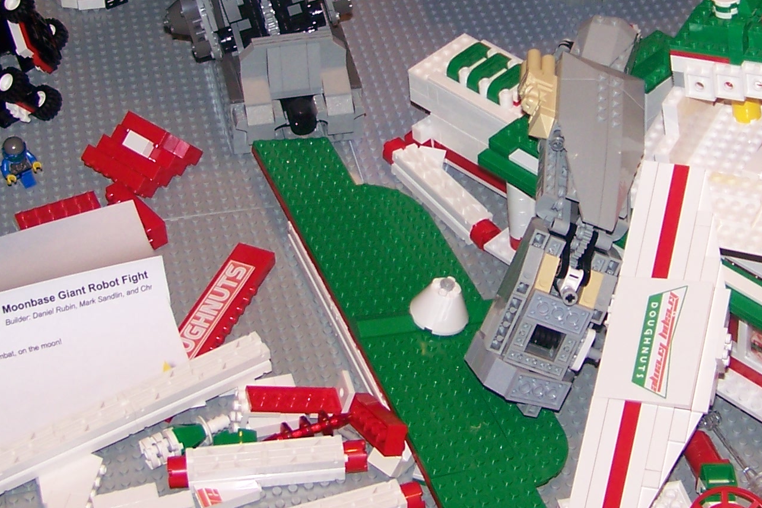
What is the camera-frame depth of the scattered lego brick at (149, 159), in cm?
103.9
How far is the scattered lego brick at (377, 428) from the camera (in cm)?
85.9
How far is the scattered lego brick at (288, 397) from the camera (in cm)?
87.5
